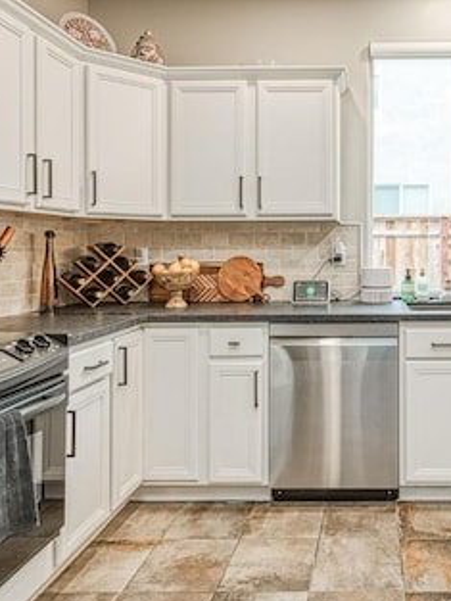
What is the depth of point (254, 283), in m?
3.836
